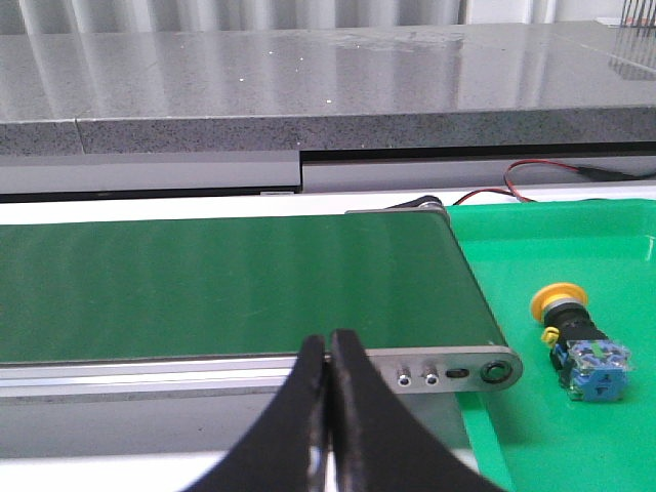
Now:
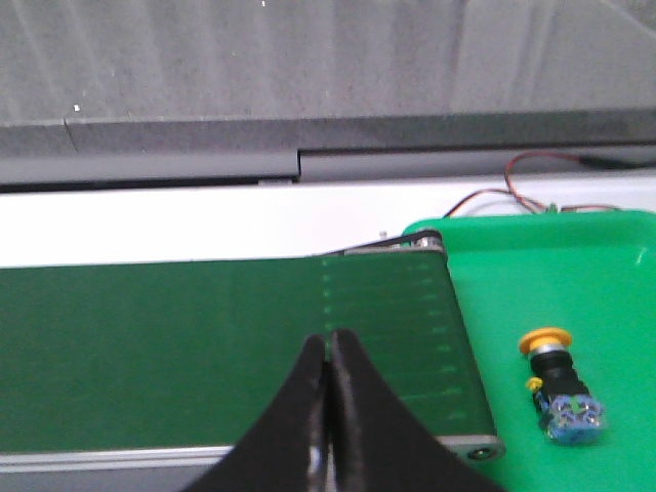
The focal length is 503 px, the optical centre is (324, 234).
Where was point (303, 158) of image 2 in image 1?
[305, 166]
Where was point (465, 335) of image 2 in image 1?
[473, 275]
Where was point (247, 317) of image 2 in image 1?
[243, 262]
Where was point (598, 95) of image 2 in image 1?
[590, 100]
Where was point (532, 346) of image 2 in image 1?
[546, 303]
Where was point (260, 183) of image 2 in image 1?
[262, 194]
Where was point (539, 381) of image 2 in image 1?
[556, 331]
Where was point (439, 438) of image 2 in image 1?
[448, 353]
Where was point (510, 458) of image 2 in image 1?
[531, 413]
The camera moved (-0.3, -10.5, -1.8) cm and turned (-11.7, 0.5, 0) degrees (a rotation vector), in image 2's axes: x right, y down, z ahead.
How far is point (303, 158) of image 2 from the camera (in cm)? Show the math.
Same point in image 1: (305, 166)
Lens distortion: small
With the camera's turn undone = (305, 166) rotated by (11.7, -0.5, 0) degrees = (300, 57)
Disparity in y = 57 − 158 = -101 px
Pixels from centre = 57 − 234 = -177 px
Depth = (focal length × move down − pixels from centre × move ahead) / disparity = (503 × (-10.5) − (-177) × (-1.8)) / (-101) = (-5281.5 − 318.6) / (-101) = -5600.1 / (-101) = 55.4 cm
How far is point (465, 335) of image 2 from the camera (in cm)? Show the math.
Same point in image 1: (473, 275)
Lens distortion: small
With the camera's turn undone = (473, 275) rotated by (11.7, -0.5, 0) degrees = (469, 172)
Disparity in y = 172 − 335 = -163 px
Pixels from centre = 172 − 234 = -62 px
Depth = (focal length × move down − pixels from centre × move ahead) / disparity = (503 × (-10.5) − (-62) × (-1.8)) / (-163) = (-5281.5 − 111.6) / (-163) = -5393.1 / (-163) = 33.1 cm
